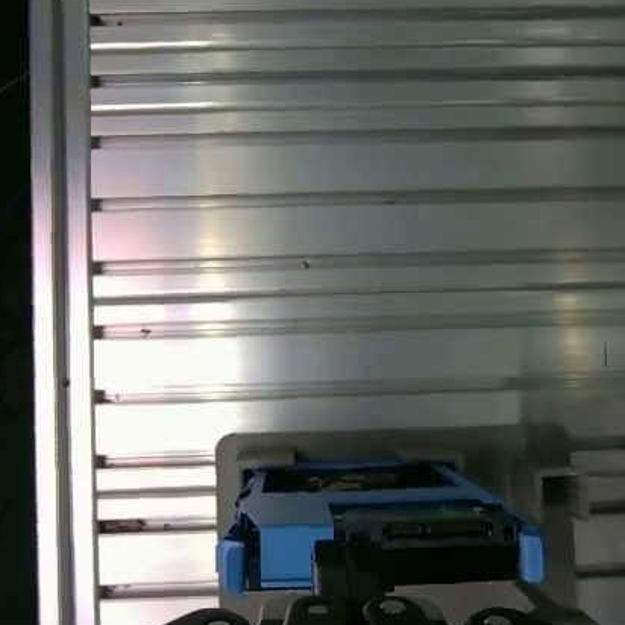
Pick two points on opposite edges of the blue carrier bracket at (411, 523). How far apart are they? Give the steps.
Real size ≈ 11.0 cm
Edges: (230, 529), (524, 520)
Apparent size = √((524 − 230)² + (529 − 520)²) = 294 px
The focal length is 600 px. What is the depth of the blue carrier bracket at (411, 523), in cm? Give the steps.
Depth = focal length × real size / apparent size = 600 × 11.0 / 294 = 22.4 cm
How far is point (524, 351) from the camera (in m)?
0.376
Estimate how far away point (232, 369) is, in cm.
37.3
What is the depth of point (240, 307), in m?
0.374
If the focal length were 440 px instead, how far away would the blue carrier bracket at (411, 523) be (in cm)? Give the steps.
Depth = focal length × real size / apparent size = 440 × 11.0 / 294 = 16.5 cm
